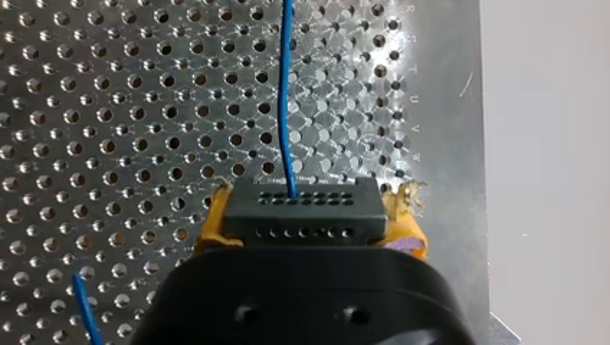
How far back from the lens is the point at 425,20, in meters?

0.297 m.

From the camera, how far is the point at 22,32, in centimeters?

It's about 26.7 cm away.

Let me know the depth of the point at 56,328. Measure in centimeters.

27.8 cm or so.

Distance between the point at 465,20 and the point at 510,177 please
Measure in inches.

My estimate is 4.6 in.

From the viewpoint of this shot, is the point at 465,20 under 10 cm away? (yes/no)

no

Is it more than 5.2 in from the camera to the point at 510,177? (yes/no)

yes

